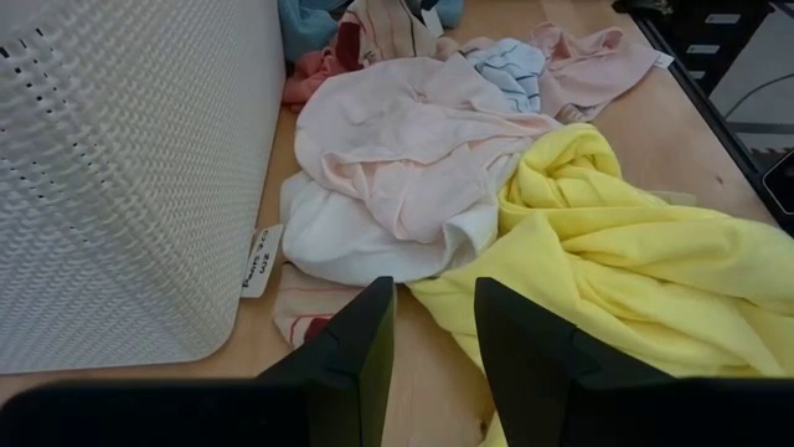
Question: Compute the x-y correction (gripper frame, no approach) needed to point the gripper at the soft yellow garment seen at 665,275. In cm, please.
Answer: 11.1 cm to the right / 2.7 cm down

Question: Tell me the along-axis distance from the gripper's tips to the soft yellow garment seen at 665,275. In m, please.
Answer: Approximately 0.068 m

